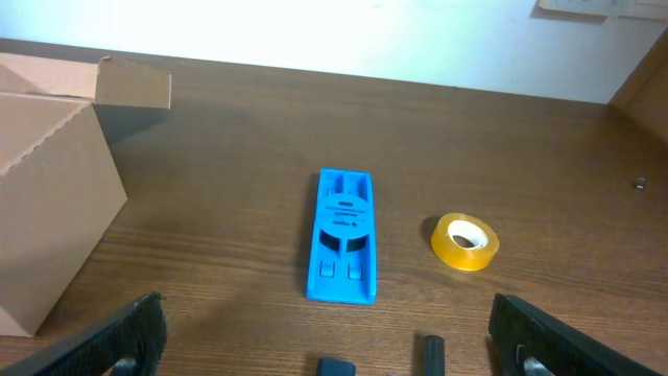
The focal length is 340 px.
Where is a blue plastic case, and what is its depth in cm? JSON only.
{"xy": [341, 264], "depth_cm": 27.7}
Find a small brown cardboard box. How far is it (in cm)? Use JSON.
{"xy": [64, 198], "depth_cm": 23.3}
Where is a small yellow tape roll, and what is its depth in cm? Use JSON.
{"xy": [470, 259], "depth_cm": 29.0}
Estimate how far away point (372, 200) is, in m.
0.32
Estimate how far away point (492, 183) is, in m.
0.40
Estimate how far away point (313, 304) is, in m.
0.26
